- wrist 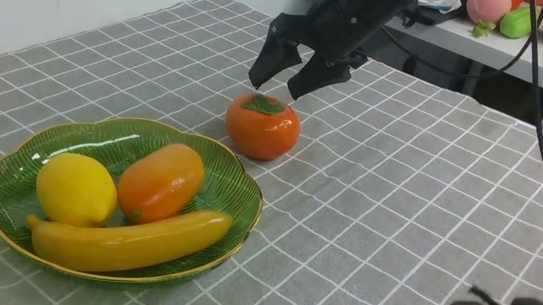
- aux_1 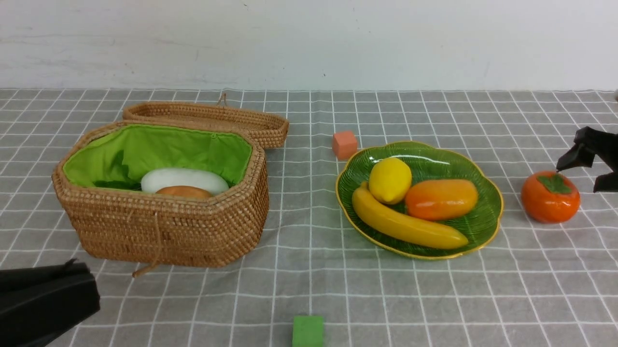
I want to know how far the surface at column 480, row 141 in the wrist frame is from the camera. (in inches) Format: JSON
{"answer_in": 36.6}
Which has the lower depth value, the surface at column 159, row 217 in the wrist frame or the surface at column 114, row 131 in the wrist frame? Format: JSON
{"answer": "surface at column 159, row 217 in the wrist frame"}
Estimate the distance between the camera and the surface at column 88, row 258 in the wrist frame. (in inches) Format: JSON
{"answer_in": 21.9}
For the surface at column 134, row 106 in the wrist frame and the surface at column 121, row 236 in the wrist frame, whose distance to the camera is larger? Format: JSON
{"answer": "surface at column 134, row 106 in the wrist frame"}
